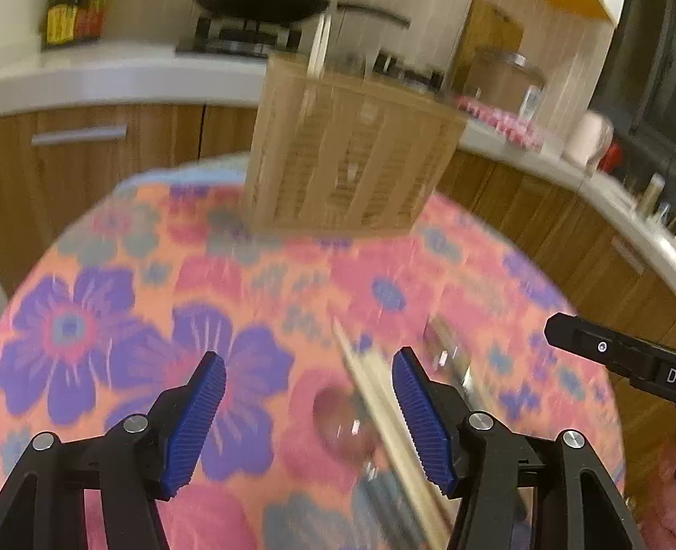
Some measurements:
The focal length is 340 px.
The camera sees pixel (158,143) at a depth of 37.9 centimeters.
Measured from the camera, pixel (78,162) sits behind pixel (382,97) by 11.1 centimeters.
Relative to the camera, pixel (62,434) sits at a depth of 11.5 centimeters.
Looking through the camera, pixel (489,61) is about 84.0 centimeters away.
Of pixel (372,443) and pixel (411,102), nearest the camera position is pixel (372,443).
